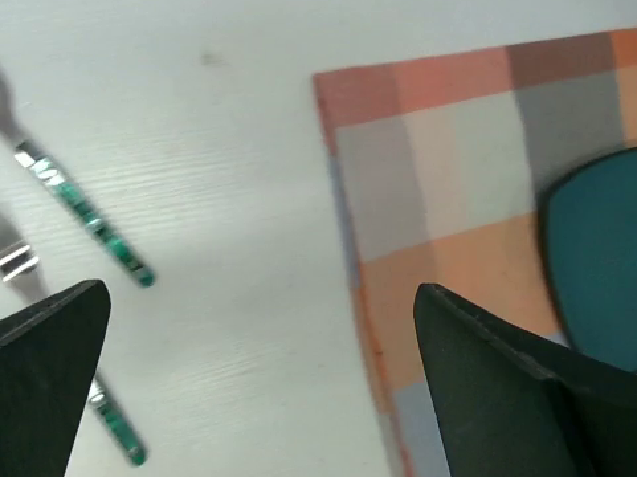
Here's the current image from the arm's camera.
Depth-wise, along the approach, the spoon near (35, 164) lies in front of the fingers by 179 mm.
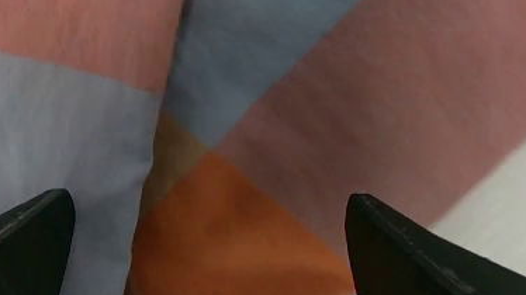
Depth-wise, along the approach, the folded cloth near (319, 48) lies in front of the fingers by 45 mm.
